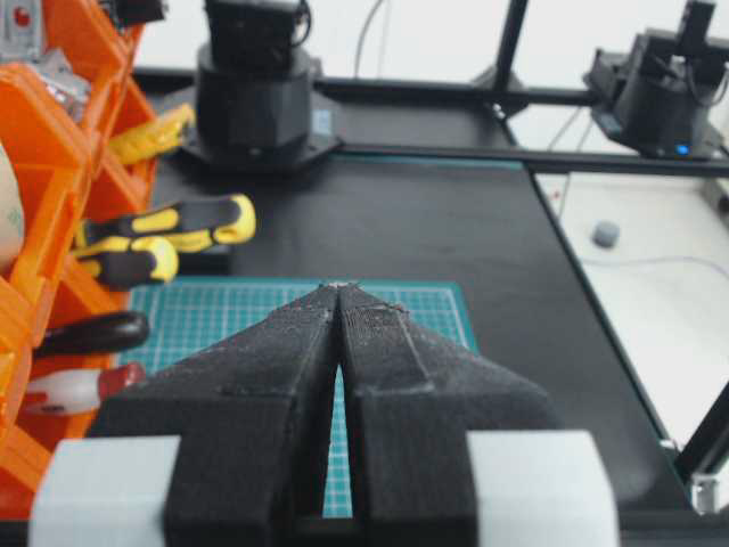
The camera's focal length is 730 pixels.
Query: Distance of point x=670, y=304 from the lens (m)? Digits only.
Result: 1.892
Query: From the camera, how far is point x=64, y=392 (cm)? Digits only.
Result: 31.1
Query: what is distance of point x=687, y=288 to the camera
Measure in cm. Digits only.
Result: 195.3
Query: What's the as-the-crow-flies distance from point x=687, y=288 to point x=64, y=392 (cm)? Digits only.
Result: 193.9
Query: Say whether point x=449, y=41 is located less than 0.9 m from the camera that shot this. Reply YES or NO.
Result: NO.
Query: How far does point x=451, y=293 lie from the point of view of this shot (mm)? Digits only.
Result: 648
